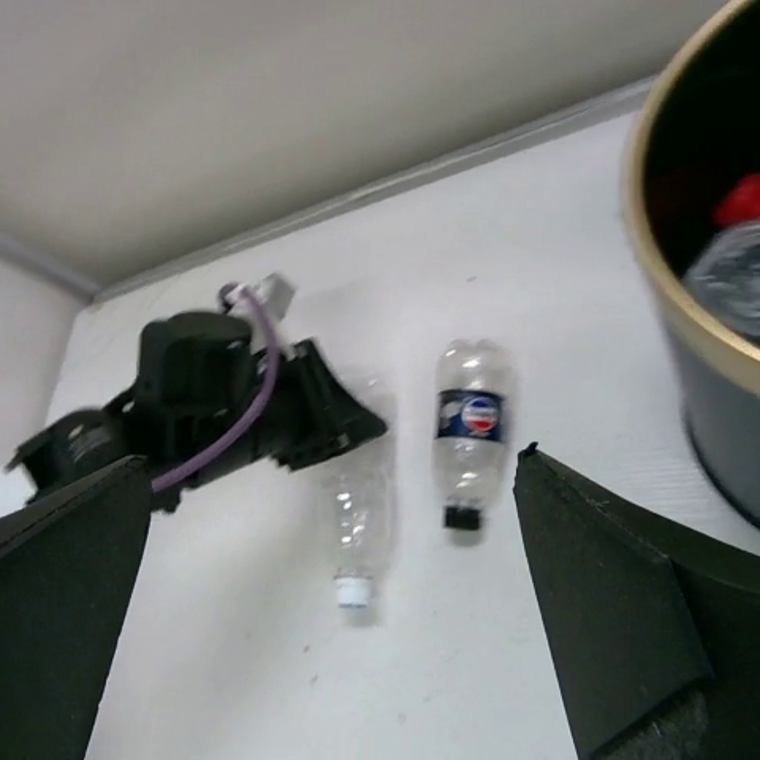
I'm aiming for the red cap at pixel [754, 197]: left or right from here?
right
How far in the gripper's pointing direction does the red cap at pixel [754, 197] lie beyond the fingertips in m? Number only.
0.201
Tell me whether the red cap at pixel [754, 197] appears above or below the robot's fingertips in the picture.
above
